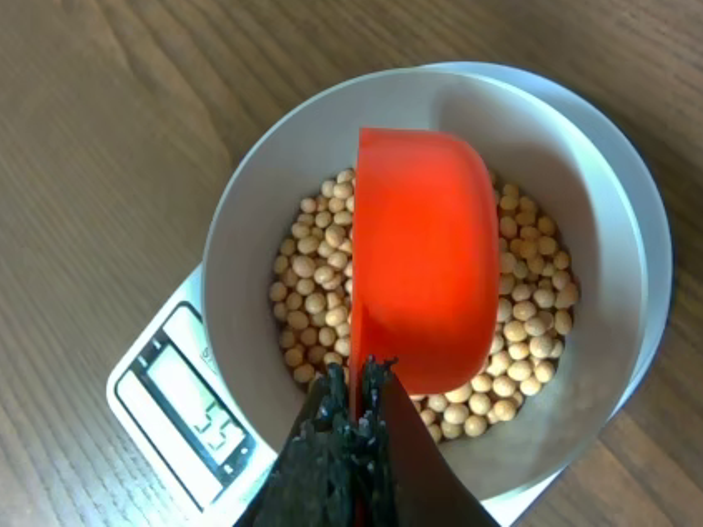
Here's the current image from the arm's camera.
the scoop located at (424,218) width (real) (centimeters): 2.9
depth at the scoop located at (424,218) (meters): 0.106
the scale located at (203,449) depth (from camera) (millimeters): 218
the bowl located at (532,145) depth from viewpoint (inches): 6.4
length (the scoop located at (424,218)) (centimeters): 5.6
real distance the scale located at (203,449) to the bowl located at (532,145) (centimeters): 17.1
